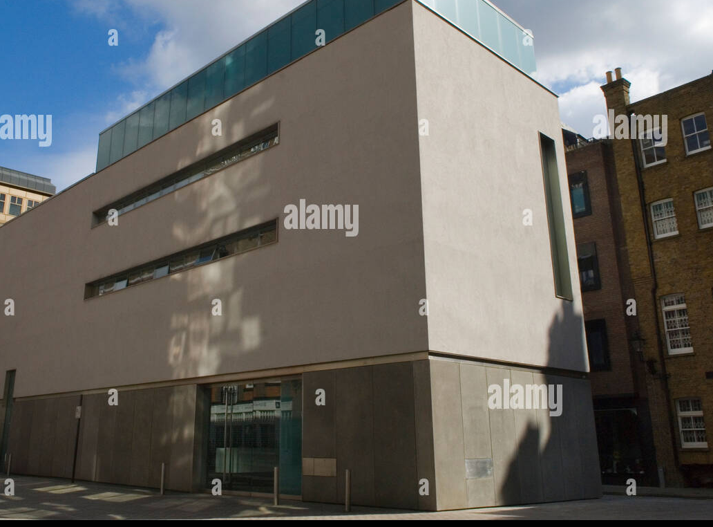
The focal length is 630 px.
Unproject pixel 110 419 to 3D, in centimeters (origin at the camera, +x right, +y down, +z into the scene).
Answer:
(-937, 594, 2370)

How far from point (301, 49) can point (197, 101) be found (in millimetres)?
5747

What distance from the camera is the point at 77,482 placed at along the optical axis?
24234 mm

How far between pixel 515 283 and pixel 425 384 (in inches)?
215

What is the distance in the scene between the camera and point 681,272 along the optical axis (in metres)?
28.2

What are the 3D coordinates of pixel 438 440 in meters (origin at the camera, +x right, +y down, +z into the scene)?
(1.85, 4.03, 14.59)

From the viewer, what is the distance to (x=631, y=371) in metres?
30.3

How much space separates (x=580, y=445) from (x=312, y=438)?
8.67 meters

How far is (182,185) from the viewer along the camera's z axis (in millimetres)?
23333

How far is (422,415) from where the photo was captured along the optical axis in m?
14.7

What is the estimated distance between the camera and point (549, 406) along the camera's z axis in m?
19.0

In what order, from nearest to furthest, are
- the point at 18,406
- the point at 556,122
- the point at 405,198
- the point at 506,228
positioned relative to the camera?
the point at 405,198 < the point at 506,228 < the point at 556,122 < the point at 18,406

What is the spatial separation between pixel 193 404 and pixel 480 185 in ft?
37.1

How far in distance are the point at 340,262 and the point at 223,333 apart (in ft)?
16.9

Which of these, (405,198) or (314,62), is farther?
(314,62)

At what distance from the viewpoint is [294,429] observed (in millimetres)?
17515

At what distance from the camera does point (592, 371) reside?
31913mm

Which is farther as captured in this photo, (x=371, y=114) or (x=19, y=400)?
(x=19, y=400)

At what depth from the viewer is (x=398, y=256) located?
52.3 feet

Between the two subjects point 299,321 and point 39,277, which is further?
point 39,277

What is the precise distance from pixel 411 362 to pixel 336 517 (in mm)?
3905

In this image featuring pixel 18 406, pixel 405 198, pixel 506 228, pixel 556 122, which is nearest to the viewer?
pixel 405 198

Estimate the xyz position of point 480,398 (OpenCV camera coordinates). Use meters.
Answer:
(3.13, 3.42, 16.27)
